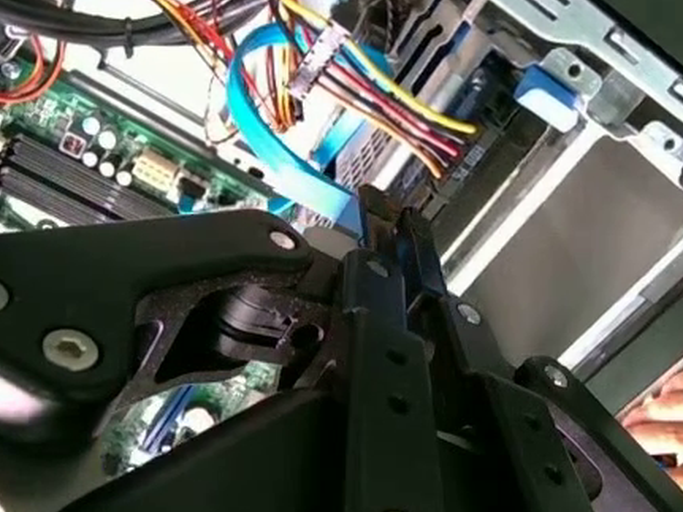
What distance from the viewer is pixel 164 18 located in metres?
0.252

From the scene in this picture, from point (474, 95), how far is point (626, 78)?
4.0 centimetres

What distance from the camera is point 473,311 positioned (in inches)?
5.12

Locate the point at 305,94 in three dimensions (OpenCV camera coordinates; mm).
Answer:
(-9, -41, 160)

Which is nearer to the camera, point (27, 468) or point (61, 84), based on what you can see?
point (27, 468)

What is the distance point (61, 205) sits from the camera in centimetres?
32.9

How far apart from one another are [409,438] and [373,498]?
13 millimetres

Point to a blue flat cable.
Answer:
[260,141]

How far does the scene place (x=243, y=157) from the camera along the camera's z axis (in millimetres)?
333

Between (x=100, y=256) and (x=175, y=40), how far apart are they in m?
0.195

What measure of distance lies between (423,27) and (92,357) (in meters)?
0.206

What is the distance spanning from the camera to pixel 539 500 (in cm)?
7.8

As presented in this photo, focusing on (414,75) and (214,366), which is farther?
(414,75)

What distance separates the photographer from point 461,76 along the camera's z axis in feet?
0.579

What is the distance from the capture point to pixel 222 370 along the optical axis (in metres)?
0.107

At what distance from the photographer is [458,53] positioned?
0.189 metres

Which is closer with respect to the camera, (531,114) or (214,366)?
(214,366)

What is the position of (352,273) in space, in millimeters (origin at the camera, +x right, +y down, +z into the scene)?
(2, 3, 117)
